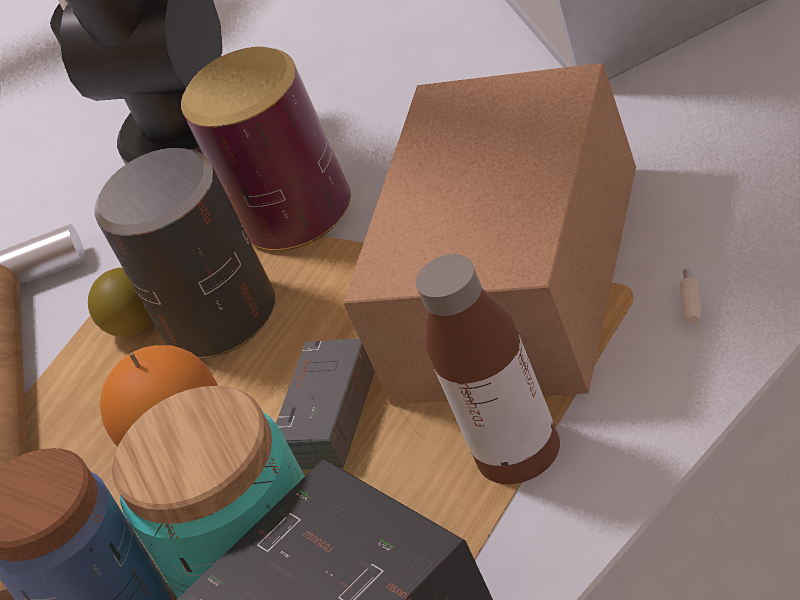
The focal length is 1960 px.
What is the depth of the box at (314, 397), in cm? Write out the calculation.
Actual size: about 4.2 cm
Edges: (288, 389), (360, 413)
Apparent size = sqrt((360 - 288)^2 + (413 - 389)^2) = 76 px
Distance = focal length * actual size / apparent size = 1960 * 4.2 / 76 = 108.3 cm
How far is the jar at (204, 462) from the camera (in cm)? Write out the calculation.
Actual size: about 8.6 cm
Edges: (135, 530), (260, 410)
Apparent size = sqrt((260 - 135)^2 + (530 - 410)^2) = 173 px
Distance = focal length * actual size / apparent size = 1960 * 8.6 / 173 = 97.4 cm
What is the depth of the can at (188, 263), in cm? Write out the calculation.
Actual size: about 12.7 cm
Edges: (136, 158), (232, 349)
Apparent size = sqrt((232 - 136)^2 + (349 - 158)^2) = 214 px
Distance = focal length * actual size / apparent size = 1960 * 12.7 / 214 = 116.3 cm
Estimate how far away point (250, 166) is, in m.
1.183
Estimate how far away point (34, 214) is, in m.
1.355
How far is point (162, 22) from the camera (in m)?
1.230
